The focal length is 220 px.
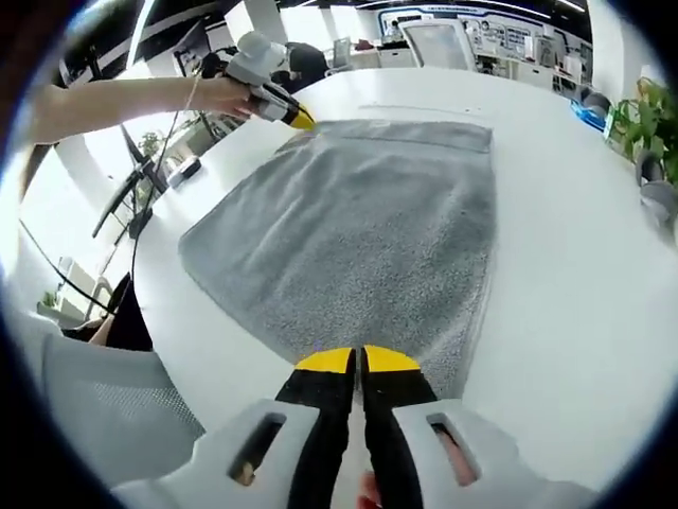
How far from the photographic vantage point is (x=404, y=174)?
0.232 m

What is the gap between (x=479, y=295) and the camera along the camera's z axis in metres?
0.140

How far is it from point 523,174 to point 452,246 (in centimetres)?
16.3

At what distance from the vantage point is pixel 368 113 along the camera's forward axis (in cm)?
38.9

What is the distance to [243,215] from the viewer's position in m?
0.259

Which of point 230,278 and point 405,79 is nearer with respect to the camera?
point 230,278

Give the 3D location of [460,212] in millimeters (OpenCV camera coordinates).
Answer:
(98, -32, 184)

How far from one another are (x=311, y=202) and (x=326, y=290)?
0.356ft

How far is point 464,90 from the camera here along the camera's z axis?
42.8 cm

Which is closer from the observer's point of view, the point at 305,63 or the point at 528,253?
the point at 528,253

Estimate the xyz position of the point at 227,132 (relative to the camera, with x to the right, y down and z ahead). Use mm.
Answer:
(-1275, -1191, 1816)

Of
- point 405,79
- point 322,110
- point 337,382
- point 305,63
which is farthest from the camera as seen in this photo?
point 305,63

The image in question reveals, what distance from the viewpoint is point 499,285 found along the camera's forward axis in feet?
0.459

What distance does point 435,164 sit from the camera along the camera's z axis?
23.4 centimetres

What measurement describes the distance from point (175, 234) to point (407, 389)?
1.313 ft

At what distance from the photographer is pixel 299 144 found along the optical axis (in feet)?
1.154

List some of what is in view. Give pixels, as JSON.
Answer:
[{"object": "plant", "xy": [648, 122]}]

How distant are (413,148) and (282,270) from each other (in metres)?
0.220
